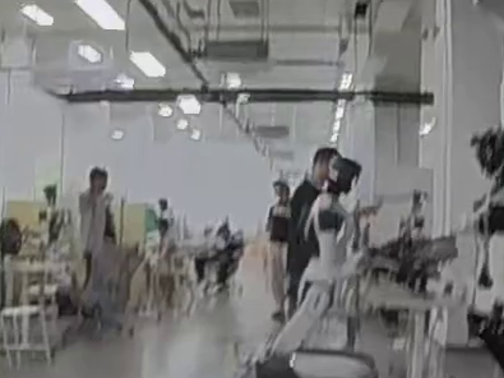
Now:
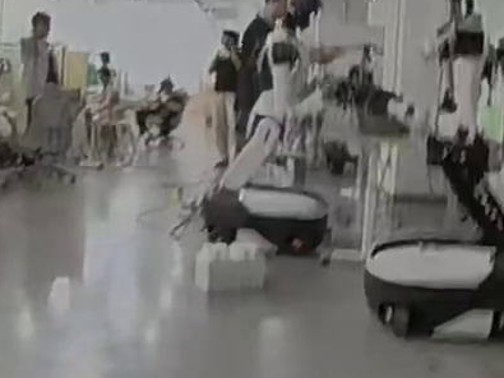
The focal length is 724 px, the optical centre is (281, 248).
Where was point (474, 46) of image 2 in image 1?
out of view
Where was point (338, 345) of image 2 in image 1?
out of view
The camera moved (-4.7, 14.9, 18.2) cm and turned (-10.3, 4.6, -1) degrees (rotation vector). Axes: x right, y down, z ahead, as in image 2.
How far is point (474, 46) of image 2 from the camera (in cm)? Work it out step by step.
Same point in image 1: out of view, so can't triangulate
Estimated depth ≈ 263.1 cm
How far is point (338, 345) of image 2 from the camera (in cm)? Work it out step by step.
Same point in image 1: out of view, so can't triangulate
Estimated depth ≈ 253.8 cm
